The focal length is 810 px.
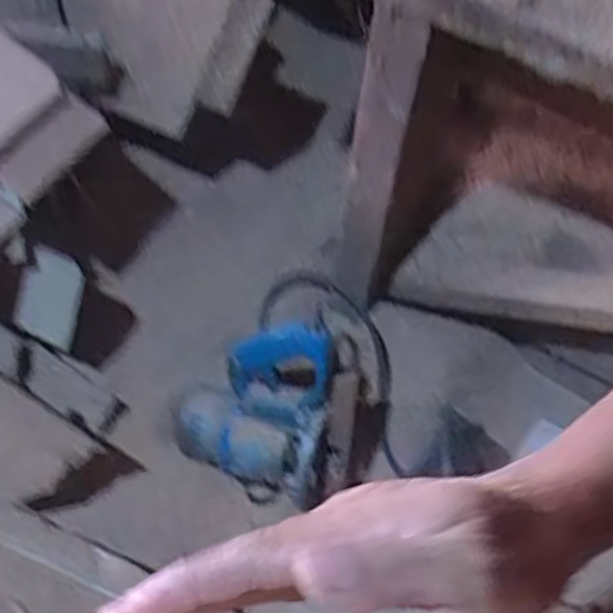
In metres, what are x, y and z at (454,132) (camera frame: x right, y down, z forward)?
(0.186, -0.216, 1.084)

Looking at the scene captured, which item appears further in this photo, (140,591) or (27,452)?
(27,452)

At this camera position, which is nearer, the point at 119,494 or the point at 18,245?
the point at 18,245

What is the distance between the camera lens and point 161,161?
111.9cm

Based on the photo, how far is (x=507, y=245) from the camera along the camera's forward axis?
38.56 inches

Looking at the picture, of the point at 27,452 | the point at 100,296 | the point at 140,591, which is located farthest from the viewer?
the point at 100,296

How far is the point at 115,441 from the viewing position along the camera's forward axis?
3.464ft

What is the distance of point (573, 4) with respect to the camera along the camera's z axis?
668mm

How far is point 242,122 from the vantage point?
4.115ft

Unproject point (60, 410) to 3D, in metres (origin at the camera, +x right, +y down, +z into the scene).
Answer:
(-0.310, 0.132, 1.007)

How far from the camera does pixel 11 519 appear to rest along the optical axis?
0.921m

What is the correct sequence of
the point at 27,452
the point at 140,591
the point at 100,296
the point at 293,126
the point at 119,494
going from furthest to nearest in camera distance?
the point at 293,126 > the point at 100,296 > the point at 119,494 > the point at 27,452 > the point at 140,591

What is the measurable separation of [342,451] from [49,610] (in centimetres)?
40.8

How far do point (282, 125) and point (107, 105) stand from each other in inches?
13.94

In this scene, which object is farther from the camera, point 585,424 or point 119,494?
point 119,494

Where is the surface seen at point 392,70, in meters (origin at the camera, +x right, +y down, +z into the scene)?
(0.078, -0.213, 0.791)

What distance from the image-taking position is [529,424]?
1183 mm

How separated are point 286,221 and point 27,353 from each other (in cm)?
46.6

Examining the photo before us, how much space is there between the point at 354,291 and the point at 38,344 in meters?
0.466

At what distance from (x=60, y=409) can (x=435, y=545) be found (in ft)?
2.699

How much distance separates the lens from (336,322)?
3.814 ft

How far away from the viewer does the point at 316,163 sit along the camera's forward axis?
1.383m

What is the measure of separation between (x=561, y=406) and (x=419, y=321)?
263mm
